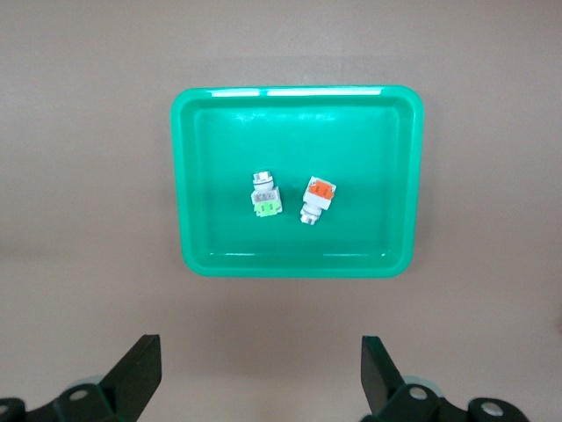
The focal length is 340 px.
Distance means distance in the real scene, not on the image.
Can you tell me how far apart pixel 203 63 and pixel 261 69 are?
0.259 feet

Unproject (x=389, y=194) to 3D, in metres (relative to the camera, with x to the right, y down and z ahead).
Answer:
(0.153, -0.029, 0.492)

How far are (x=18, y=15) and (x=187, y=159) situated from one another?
29.1 centimetres

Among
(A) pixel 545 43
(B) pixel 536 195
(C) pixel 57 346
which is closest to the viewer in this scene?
(A) pixel 545 43

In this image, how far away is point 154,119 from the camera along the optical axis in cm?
47.9

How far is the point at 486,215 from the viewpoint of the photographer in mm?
493

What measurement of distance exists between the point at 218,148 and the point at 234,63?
0.116 m

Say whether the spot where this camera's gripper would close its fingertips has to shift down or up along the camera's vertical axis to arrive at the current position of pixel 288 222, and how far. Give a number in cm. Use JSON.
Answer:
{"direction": "up", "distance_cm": 5.0}

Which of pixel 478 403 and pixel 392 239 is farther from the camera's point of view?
pixel 392 239

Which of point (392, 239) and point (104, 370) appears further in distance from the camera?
point (104, 370)

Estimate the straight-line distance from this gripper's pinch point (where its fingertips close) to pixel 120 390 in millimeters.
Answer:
67

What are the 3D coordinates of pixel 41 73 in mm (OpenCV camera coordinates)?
(-337, -197, 469)

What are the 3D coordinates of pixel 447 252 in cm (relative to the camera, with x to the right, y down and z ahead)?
(24.6, 5.7, 50.9)

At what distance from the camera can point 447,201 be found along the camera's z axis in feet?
1.610

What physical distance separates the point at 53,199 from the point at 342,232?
0.442m

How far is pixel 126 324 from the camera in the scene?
561 millimetres

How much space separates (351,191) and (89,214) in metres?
0.398

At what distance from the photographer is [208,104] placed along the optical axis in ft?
1.507

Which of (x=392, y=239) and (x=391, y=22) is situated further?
(x=392, y=239)

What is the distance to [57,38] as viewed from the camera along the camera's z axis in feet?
1.500

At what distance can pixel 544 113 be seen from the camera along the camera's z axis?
1.497 ft

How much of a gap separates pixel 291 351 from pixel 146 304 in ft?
0.821

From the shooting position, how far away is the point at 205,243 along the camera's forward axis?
1.694 feet

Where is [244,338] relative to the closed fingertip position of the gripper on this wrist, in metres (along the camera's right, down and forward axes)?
(-0.054, 0.142, 0.394)

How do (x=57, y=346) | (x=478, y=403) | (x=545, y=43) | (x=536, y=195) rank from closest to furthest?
(x=478, y=403), (x=545, y=43), (x=536, y=195), (x=57, y=346)

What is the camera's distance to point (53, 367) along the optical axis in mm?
589

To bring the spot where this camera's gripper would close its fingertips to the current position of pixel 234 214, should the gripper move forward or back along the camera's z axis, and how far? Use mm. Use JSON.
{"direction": "forward", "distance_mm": 346}
